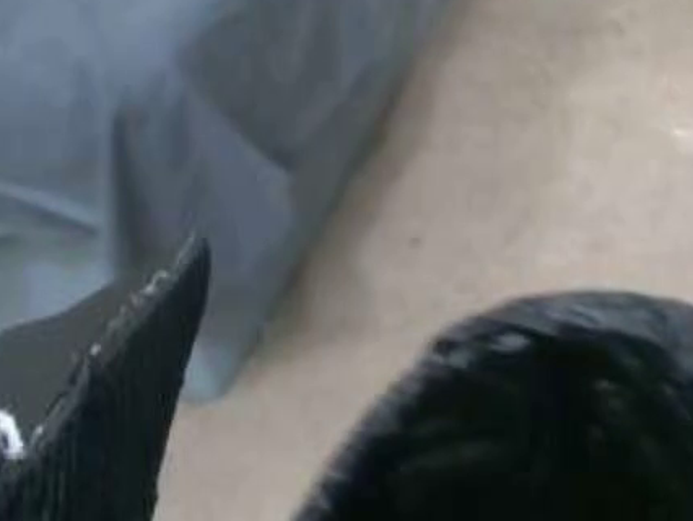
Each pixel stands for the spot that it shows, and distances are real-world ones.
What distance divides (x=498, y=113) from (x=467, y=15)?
23.9 centimetres

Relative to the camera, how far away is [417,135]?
104.1cm

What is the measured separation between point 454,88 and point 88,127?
542mm

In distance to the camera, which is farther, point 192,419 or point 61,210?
point 192,419

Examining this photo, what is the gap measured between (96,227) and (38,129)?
0.08 metres

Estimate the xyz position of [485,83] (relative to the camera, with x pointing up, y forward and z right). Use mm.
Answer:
(178, 1067, 190)

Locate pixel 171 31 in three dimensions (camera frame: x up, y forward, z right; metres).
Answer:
(0.144, 0.702, -0.144)

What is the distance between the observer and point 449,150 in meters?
0.99

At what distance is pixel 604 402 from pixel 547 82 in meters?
0.70

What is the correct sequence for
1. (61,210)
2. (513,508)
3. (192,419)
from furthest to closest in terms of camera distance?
1. (192,419)
2. (61,210)
3. (513,508)

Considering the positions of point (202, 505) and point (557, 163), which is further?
point (557, 163)

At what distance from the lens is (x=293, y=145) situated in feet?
2.79

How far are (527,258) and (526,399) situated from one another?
456mm

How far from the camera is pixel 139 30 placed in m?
0.70

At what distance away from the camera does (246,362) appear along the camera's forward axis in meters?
0.87

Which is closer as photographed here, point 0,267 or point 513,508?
point 513,508

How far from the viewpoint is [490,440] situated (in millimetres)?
385

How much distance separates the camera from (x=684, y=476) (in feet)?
1.18

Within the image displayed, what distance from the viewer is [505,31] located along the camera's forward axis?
1.14 metres

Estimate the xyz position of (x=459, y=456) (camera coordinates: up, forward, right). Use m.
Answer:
(-0.072, 0.384, 0.056)

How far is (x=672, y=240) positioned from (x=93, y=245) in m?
0.56

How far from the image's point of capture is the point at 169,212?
0.71 metres

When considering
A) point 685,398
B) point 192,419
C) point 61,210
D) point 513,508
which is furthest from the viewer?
point 192,419
